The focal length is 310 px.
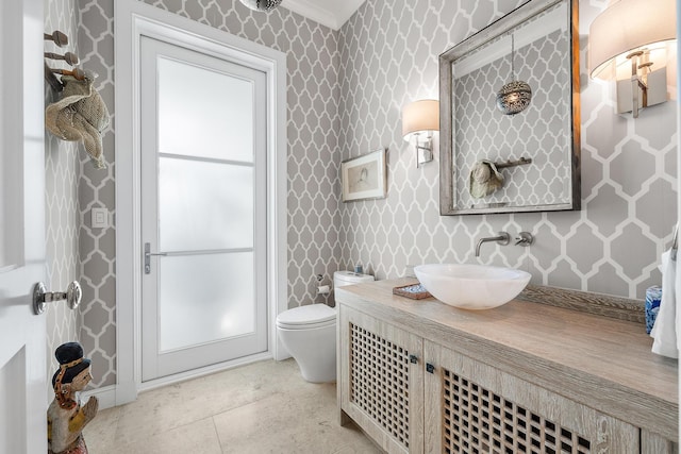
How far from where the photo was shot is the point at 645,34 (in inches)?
37.2

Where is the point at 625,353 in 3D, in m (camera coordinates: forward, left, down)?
(0.78, -0.73, 0.32)

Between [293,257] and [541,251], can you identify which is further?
[293,257]

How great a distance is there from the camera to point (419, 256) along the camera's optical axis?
192 cm

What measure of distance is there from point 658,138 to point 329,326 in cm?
173

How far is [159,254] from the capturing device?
2023mm

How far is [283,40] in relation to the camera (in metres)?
2.39

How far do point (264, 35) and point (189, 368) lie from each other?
2486 mm

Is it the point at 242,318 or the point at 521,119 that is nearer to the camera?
the point at 521,119

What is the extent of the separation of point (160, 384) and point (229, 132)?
1.80 m

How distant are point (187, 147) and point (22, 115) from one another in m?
1.63

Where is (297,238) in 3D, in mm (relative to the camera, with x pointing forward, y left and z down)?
(2469, 348, 95)

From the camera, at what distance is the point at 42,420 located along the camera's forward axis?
2.31 feet

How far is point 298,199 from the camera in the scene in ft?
8.10

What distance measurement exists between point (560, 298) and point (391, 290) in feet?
2.27

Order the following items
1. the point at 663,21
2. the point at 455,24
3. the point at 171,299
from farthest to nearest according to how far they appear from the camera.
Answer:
the point at 171,299
the point at 455,24
the point at 663,21

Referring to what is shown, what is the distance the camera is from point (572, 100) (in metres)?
1.18

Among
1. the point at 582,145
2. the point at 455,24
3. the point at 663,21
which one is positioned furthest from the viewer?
the point at 455,24

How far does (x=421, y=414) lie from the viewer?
1.13m

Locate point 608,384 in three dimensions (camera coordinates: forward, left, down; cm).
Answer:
(66, -58, 34)

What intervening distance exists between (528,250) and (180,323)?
2.17 m

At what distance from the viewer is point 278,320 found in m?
1.93

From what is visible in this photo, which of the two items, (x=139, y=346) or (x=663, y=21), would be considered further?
(x=139, y=346)
